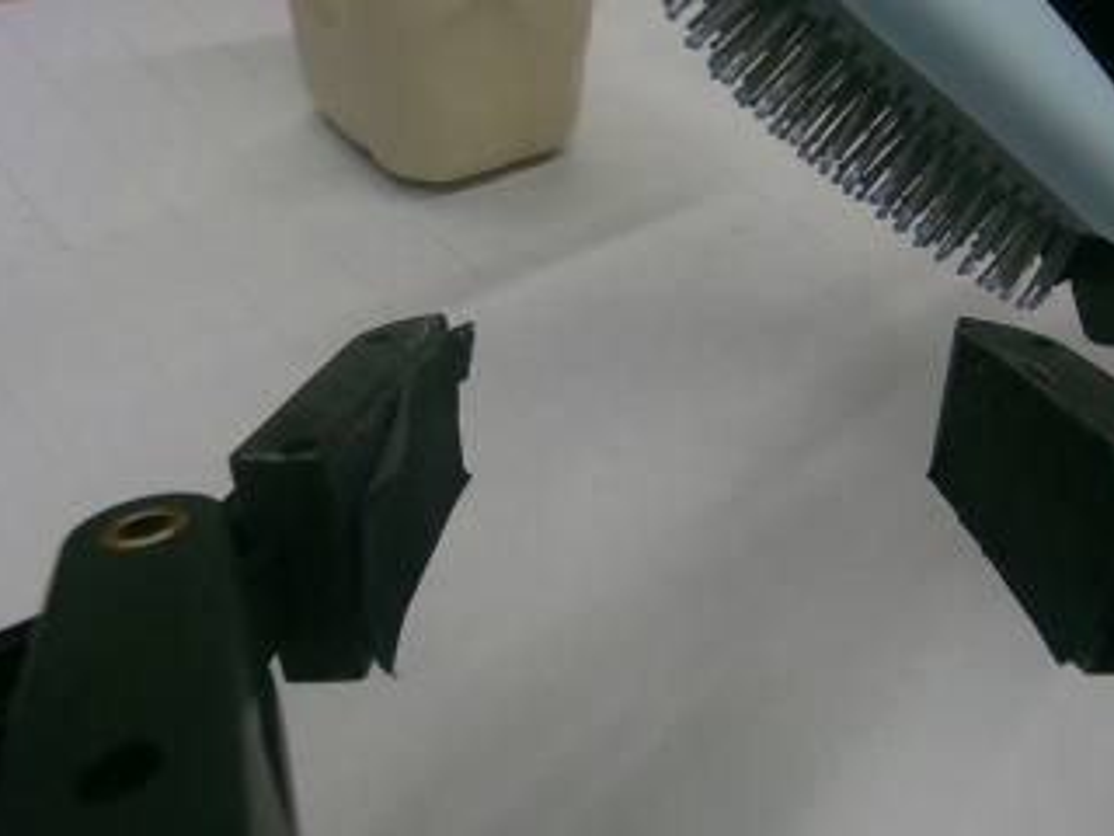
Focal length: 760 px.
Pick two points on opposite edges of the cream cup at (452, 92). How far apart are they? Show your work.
True size: about 9.3 cm
Endpoints: (311, 92), (579, 92)
Size in pixels = 579 - 311 = 268 px
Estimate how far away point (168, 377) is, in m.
0.192
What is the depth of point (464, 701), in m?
0.155
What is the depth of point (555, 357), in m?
0.223
